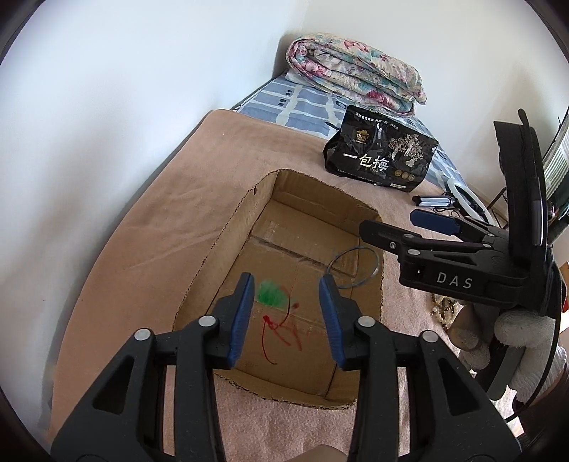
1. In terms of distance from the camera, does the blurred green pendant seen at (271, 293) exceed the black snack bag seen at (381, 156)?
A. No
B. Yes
A. No
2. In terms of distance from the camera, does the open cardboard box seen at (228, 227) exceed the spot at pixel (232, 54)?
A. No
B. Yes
A. No
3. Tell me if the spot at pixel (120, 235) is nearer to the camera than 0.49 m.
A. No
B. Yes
B. Yes
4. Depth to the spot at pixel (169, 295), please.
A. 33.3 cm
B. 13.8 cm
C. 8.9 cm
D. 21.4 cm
D. 21.4 cm
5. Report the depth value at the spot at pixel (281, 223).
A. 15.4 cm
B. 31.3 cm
B. 31.3 cm
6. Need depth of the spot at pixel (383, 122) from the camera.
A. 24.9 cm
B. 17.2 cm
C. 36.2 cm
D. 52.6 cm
C. 36.2 cm
